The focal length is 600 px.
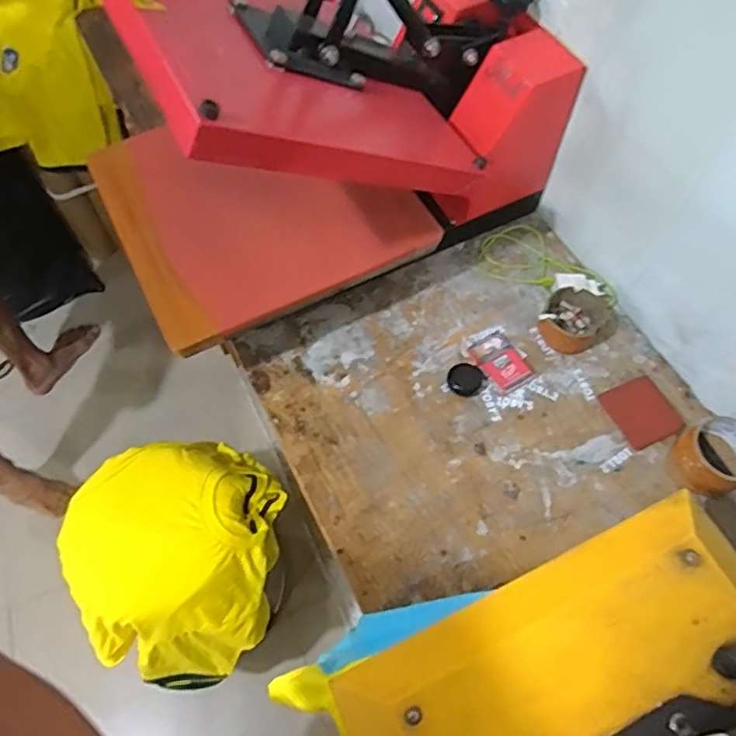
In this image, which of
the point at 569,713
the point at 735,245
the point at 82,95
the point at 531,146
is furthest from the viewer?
the point at 82,95

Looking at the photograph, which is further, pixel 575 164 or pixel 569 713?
pixel 575 164

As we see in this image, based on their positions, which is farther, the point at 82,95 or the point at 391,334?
the point at 82,95

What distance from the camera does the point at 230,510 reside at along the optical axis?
1.02 metres

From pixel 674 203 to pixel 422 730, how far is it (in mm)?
687

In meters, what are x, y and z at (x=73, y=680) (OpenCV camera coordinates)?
(-0.719, 0.762, 1.471)

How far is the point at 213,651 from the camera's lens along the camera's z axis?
3.482 ft

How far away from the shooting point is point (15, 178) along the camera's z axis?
1551 mm

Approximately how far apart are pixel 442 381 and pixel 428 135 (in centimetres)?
35.3

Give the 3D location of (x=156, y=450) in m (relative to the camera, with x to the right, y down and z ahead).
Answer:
(-0.384, 0.150, 1.095)

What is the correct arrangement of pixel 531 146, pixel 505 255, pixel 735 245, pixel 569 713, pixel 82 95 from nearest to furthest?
1. pixel 569 713
2. pixel 735 245
3. pixel 531 146
4. pixel 505 255
5. pixel 82 95

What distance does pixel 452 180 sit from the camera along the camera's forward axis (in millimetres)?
712

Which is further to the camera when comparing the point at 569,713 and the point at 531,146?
the point at 531,146

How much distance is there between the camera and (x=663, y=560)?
0.53 m

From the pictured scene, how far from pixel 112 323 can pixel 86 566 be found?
40.39 inches

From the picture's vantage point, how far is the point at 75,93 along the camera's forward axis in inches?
54.16

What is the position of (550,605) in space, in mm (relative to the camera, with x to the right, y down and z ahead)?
(159, 207, 523)

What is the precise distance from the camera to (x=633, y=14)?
693mm

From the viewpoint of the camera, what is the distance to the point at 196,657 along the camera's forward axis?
106.5 centimetres

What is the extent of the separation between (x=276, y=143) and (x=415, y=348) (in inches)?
15.71

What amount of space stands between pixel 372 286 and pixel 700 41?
0.50m

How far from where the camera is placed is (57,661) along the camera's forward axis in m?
1.49

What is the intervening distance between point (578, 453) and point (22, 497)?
4.216ft
